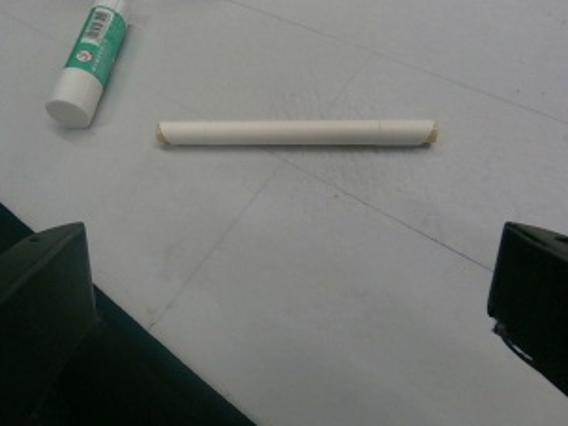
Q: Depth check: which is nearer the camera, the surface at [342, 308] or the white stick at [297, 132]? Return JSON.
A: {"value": "surface at [342, 308]"}
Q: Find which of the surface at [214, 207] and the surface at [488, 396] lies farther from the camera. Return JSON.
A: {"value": "surface at [214, 207]"}
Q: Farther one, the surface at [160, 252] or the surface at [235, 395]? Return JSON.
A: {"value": "surface at [160, 252]"}
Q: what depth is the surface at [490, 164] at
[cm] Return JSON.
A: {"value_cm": 20.6}
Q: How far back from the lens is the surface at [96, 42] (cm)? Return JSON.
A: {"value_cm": 24.2}
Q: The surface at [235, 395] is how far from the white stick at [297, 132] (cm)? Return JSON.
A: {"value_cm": 12.9}
